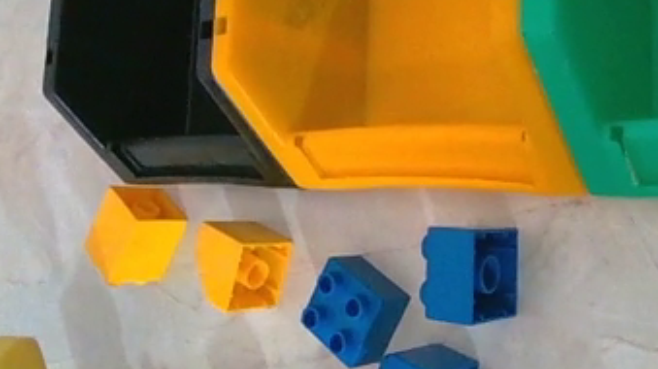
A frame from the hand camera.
If the small blue brick seen at <354, 311> and the blue lego seen at <470, 288> were packed in a box in reverse order from how the photo shows them, which side would the blue lego seen at <470, 288> be on, left or right?
=> Left.
Suppose the image were accidentally flipped horizontally. Would the blue lego seen at <470, 288> then show up to the right or left of the small blue brick seen at <354, 311>?
=> Left.
